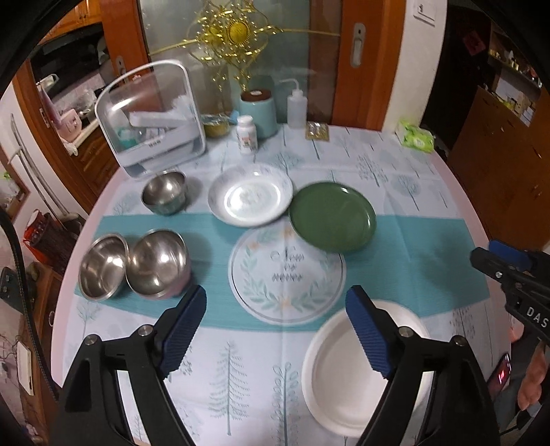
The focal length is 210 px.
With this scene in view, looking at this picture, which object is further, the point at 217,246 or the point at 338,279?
the point at 217,246

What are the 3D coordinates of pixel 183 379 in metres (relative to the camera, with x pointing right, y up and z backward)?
(-0.142, -0.231, -0.253)

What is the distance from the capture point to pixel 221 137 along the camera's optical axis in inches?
23.72

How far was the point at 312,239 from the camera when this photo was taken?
1.246ft

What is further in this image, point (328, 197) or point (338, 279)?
point (328, 197)

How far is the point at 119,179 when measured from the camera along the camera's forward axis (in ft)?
1.74

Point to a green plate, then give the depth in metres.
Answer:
[332,214], 0.415 metres

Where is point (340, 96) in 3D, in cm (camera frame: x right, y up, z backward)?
(22.1, 44.8, -56.6)

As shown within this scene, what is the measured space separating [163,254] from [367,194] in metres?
0.45

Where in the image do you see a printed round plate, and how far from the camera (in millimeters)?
(287, 271), 357 millimeters

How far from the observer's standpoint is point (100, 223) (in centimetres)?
43.3

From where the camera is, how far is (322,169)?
50.1 centimetres

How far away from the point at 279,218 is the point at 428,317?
0.35 metres

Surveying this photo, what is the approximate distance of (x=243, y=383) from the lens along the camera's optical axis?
25.5 centimetres

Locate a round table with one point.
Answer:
(395,165)

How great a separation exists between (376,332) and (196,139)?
1.883 feet

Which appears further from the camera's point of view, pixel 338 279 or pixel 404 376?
pixel 338 279

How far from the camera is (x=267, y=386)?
0.825 ft

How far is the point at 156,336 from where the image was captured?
0.222ft

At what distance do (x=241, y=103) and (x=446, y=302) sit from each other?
0.69m

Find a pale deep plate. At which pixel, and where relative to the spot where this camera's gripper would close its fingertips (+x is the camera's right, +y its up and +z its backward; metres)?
[251,196], offset (-0.047, 0.114, -0.321)
